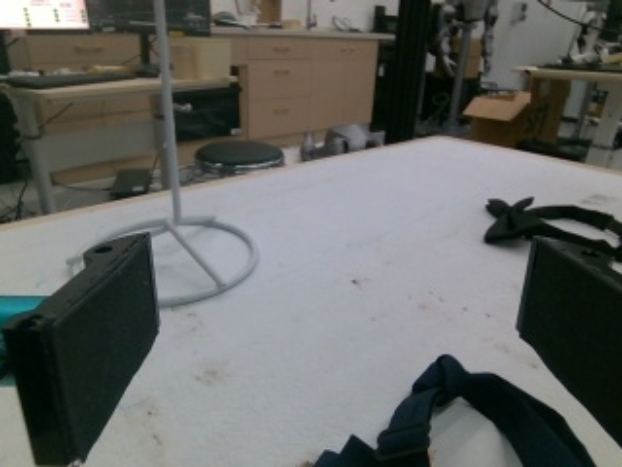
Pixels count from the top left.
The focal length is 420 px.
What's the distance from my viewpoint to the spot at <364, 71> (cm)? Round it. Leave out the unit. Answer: 350
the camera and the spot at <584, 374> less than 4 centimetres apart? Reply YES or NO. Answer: NO
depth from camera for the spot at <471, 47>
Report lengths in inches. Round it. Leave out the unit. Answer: 139
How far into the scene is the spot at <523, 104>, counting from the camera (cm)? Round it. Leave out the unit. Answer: 216
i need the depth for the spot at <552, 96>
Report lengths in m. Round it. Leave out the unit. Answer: 2.22
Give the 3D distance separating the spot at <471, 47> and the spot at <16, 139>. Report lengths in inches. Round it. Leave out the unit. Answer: 133
